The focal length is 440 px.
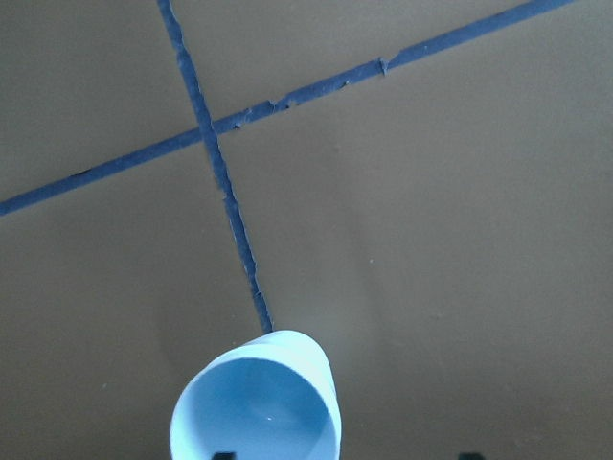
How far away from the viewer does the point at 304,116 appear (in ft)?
0.967

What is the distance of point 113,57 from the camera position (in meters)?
0.311

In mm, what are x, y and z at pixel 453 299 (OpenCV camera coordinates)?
(93, 45, 282)

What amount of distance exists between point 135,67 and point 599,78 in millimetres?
303

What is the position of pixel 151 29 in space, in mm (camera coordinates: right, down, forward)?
(-108, -139, 308)

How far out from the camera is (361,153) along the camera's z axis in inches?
11.42

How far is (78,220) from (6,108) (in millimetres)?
100

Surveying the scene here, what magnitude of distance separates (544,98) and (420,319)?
0.159 meters

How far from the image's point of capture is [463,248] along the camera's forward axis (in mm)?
282

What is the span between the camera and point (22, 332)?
31.9 centimetres

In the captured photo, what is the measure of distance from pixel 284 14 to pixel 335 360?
0.233 m

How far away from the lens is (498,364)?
0.915ft

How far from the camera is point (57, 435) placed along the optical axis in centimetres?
31.5

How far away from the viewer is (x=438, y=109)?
0.284 metres

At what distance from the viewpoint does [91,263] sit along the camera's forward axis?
31.2 cm

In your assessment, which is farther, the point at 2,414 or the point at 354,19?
the point at 2,414

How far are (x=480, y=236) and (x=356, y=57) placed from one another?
0.141 m

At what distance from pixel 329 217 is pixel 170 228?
0.361ft

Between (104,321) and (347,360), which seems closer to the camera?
(347,360)

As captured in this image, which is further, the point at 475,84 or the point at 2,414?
the point at 2,414

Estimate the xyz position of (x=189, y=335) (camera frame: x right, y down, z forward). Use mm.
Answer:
(-81, 74, 304)
